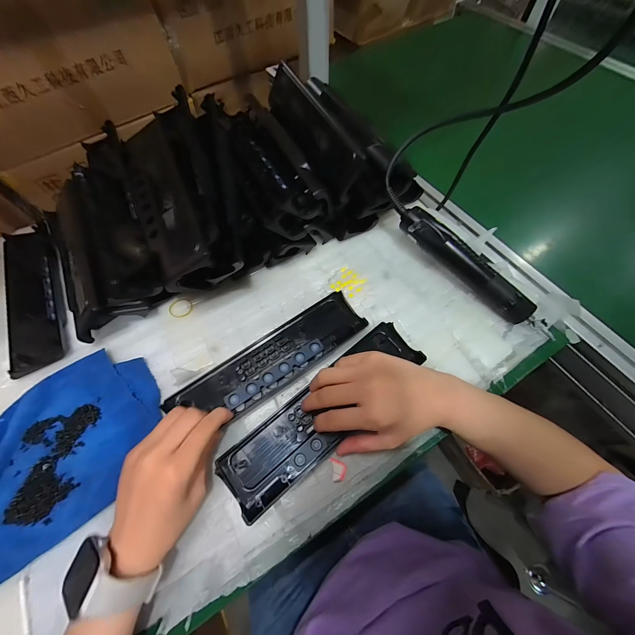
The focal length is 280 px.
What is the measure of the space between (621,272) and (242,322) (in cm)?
91.0

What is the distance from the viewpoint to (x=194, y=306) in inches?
14.96

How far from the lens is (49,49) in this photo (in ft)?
2.022

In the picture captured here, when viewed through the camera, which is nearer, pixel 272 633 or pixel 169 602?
pixel 169 602

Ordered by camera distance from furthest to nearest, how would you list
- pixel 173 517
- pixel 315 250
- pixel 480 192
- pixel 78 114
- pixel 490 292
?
pixel 480 192 → pixel 78 114 → pixel 315 250 → pixel 490 292 → pixel 173 517

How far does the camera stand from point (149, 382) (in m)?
0.329

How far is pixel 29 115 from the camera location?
66.9cm

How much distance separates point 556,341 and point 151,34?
3.558ft

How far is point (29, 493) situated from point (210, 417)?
0.203m

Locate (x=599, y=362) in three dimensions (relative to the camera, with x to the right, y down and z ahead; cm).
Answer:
(34.6, 5.5, 34.1)

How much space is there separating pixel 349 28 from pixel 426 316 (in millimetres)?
1159

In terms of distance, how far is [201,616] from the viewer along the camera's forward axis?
24.8 centimetres

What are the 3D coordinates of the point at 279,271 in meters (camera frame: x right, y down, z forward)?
(-0.054, -0.066, 0.402)

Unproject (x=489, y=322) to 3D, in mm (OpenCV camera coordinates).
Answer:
(219, 6, 354)

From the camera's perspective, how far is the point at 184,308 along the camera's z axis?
378 mm

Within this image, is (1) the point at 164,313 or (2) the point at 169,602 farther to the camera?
(1) the point at 164,313

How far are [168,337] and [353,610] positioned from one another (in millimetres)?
379

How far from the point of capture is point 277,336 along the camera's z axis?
1.144 ft

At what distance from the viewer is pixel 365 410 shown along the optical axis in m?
0.241

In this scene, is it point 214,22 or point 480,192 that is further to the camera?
point 480,192

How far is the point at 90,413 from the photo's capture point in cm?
31.3

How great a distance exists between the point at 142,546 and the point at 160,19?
1.057m

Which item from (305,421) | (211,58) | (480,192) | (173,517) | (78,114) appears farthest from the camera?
(480,192)
